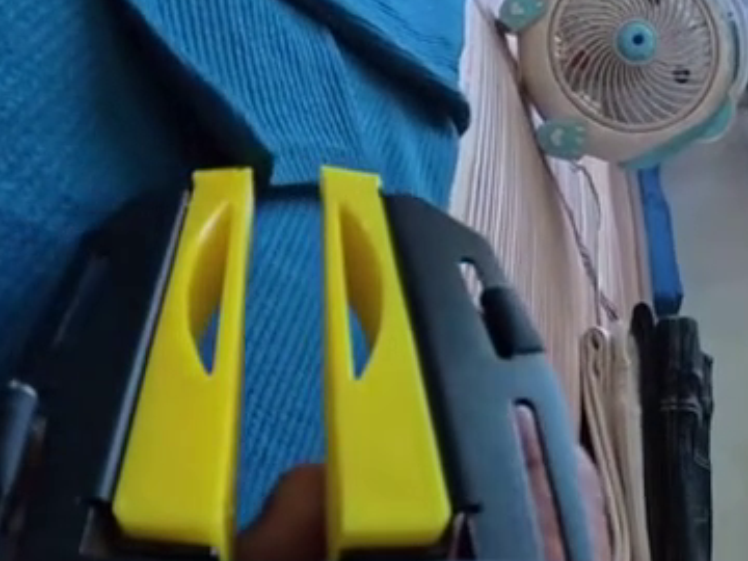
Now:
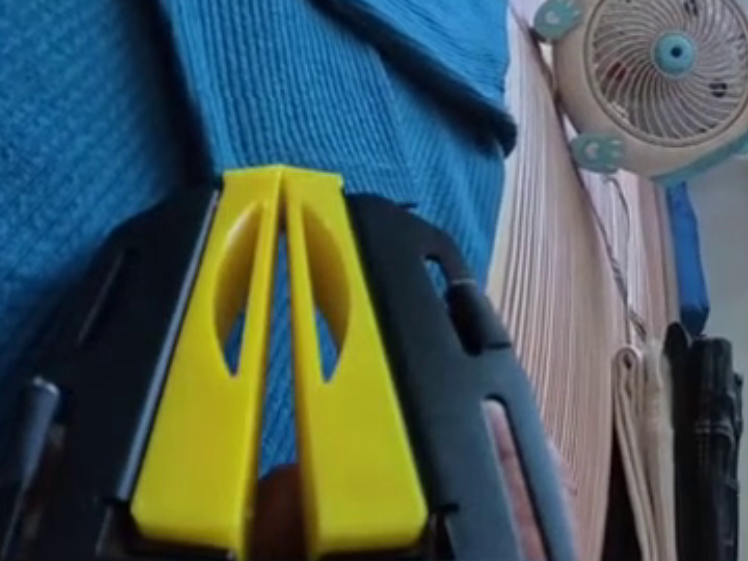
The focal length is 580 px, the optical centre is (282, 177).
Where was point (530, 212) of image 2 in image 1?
[488, 191]
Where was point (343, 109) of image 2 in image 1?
[299, 90]
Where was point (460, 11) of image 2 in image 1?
out of view
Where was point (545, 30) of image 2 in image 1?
[510, 20]
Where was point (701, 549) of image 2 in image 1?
[671, 524]
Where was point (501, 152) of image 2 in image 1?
[455, 130]
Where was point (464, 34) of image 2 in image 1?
[419, 18]
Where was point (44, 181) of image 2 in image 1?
[8, 131]
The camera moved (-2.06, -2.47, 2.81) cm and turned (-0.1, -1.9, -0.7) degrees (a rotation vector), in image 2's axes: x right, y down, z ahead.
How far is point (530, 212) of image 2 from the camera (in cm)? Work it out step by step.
Match in image 1: (488, 191)
Lens distortion: too large to triangulate
Depth ≈ 72.1 cm
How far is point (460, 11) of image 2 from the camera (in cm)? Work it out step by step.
Match in image 1: out of view, so can't triangulate
Depth ≈ 65.2 cm
